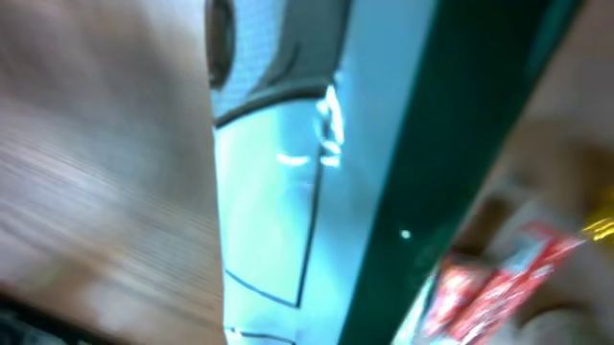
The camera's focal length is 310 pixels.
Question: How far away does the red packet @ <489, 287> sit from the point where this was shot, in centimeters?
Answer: 25.3

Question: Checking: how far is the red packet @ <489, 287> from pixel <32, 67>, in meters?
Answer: 0.448

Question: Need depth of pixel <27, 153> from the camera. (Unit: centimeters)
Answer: 31.7

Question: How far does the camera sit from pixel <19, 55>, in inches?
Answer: 11.1

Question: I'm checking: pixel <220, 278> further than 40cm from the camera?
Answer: No

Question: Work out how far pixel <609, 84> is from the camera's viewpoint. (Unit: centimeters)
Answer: 21.5

